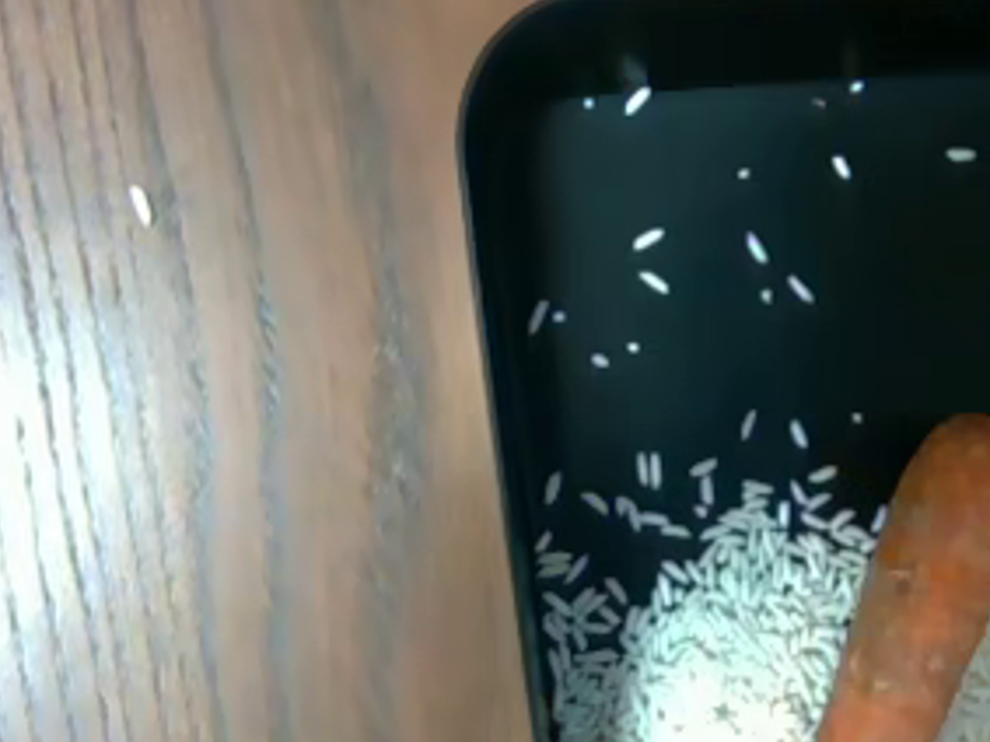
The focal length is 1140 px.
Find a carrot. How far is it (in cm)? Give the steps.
Location: (893, 698)
Edge pixels: (835, 693), (939, 734)
Size in the image = √((939 − 835)² + (734 − 693)²) = 112 px
Actual size ≈ 2.2 cm
Depth = focal length × actual size / size in the image = 1140 × 2.2 / 112 = 22.4 cm
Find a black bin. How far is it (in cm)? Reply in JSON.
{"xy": [578, 215], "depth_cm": 22.5}
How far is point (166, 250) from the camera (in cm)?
21.2
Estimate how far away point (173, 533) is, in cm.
21.7
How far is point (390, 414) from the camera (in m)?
0.225
